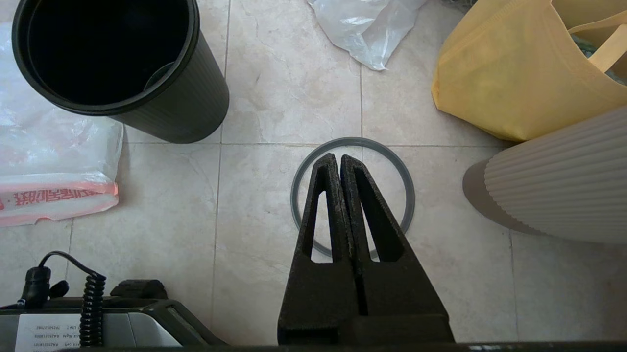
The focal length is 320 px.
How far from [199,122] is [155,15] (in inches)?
8.04

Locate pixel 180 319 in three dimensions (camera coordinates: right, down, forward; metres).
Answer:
(-0.183, 0.197, 0.430)

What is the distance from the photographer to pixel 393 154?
67.2 centimetres

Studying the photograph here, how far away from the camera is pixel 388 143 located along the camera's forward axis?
2.229 feet

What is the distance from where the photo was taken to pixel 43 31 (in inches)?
18.43

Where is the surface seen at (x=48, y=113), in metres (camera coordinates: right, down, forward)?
(-0.592, -0.142, 0.698)

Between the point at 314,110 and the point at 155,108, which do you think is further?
the point at 314,110

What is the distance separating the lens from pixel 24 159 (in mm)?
684

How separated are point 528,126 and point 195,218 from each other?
65.1 centimetres

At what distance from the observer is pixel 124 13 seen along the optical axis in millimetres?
549

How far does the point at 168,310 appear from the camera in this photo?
0.423 m

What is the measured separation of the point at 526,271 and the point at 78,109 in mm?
834

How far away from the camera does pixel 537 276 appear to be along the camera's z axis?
2.078 ft

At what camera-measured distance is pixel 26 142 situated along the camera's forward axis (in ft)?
2.263

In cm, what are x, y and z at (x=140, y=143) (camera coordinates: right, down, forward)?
(-37.6, -7.1, 68.4)

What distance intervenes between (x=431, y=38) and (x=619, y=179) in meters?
0.492

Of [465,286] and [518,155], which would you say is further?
[465,286]

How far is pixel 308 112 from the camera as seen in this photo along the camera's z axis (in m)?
0.690

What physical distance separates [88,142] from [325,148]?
517 mm

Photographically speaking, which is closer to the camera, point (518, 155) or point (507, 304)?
point (518, 155)

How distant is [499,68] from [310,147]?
1.238 ft
